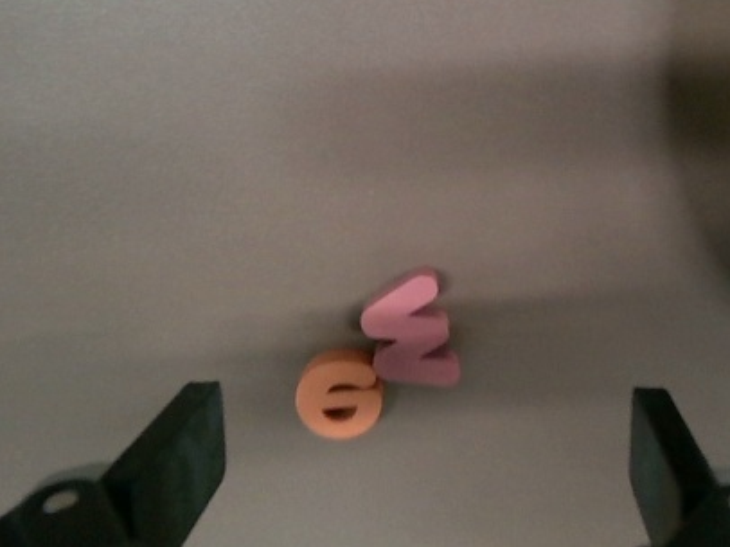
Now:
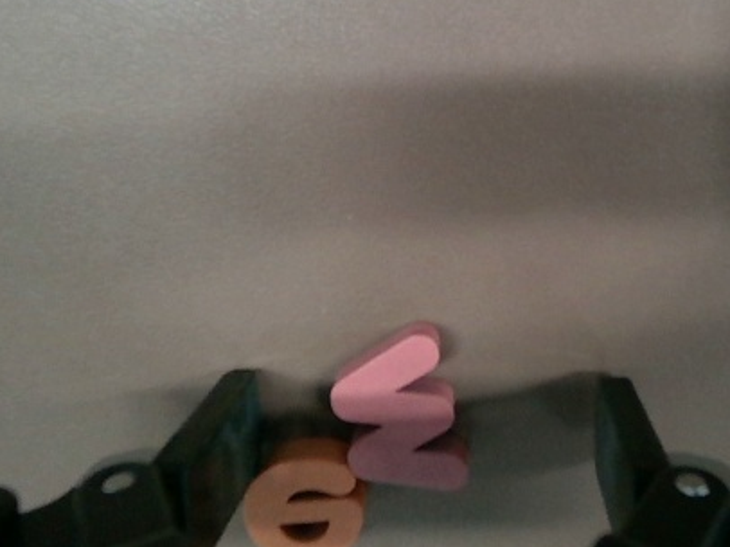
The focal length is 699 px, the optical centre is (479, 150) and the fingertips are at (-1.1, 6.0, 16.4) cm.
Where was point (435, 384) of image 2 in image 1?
[435, 310]
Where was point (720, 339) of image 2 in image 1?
[635, 267]
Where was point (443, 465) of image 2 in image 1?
[441, 367]
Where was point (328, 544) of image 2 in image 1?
[356, 422]
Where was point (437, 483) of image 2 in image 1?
[437, 380]
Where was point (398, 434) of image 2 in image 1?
[408, 347]
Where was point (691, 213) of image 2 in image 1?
[612, 172]
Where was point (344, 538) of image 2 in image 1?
[368, 418]
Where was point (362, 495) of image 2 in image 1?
[381, 387]
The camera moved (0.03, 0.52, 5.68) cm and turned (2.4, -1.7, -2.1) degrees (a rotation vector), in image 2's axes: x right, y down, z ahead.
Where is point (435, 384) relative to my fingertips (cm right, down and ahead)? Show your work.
Match in image 1: (435, 310)
Lens distortion: small
Without the rotation = (435, 310) rotated by (-2.4, 1.7, 2.1) degrees = (449, 339)
Parallax in y = 339 - 384 = -45 px
Pixels from centre = 339 - 150 = 189 px
Depth = (focal length * move down - pixels from centre * move ahead) / parallax = (699 * 0.52 - 189 * 5.68) / (-45) = (363.48 - 1073.52) / (-45) = -710.04 / (-45) = 15.8 cm
Right of the camera = (x - centre x) * depth / focal length = (435 - 479) * 15.8 / 699 = -1.0 cm
Down from the camera = (y - centre y) * depth / focal length = (384 - 150) * 15.8 / 699 = 5.3 cm
Offset = (right, down, depth) - fingertips = (-1.0, 5.3, 15.8) - (-1.1, 6.0, 16.4) = (0.1, -0.7, -0.6) cm
Would closing now pinch that exact spot? yes
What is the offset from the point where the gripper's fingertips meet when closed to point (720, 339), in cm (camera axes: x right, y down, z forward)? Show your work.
Match in image 1: (635, 267)
Lens distortion: small
Without the rotation = (635, 267) rotated by (-2.4, 1.7, 2.1) degrees = (653, 304)
Parallax in x = 653 - 720 = -67 px
Pixels from centre = 653 - 479 = 174 px
Depth = (focal length * move right - pixels from centre * move ahead) / parallax = (699 * 0.03 - 174 * 5.68) / (-67) = (20.97 - 988.32) / (-67) = -967.35 / (-67) = 14.4 cm
Right of the camera = (x - centre x) * depth / focal length = (720 - 479) * 14.4 / 699 = 5.0 cm
Down from the camera = (y - centre y) * depth / focal length = (339 - 150) * 14.4 / 699 = 3.9 cm
Offset = (right, down, depth) - fingertips = (5.0, 3.9, 14.4) - (-1.1, 6.0, 16.4) = (6.1, -2.1, -2.0) cm
Would closing now pinch that exact spot? no
